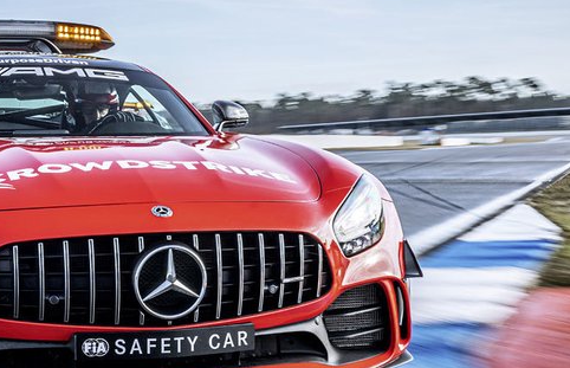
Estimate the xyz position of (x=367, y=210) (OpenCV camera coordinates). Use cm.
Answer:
(27, 9, 338)

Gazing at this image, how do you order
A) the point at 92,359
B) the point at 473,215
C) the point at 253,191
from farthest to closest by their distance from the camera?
the point at 473,215 → the point at 253,191 → the point at 92,359

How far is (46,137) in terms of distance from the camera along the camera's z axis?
13.0 feet

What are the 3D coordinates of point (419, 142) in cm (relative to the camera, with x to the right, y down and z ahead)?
(435, -132, 3355)

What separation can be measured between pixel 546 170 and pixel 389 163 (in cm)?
401

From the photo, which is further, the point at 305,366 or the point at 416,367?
the point at 416,367

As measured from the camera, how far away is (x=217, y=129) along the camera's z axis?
15.9ft

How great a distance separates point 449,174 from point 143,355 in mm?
12101

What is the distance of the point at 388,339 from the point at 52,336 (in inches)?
44.4

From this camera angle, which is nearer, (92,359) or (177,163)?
(92,359)

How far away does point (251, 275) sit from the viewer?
2.93 m

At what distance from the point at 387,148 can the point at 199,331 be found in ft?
87.8

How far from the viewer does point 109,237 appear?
9.07 ft

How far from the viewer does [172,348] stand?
2731mm

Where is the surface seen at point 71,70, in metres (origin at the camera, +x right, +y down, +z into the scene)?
(-1.05, -0.56, 4.86)

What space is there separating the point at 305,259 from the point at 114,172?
2.20 feet

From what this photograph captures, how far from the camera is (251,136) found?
14.9ft

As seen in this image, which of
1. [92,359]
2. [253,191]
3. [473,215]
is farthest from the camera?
[473,215]

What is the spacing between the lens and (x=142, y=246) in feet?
9.13

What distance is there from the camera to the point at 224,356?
2.86 m

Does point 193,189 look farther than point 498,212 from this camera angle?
No

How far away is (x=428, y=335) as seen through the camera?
4188 millimetres

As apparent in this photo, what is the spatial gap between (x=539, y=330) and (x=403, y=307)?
3.56 ft
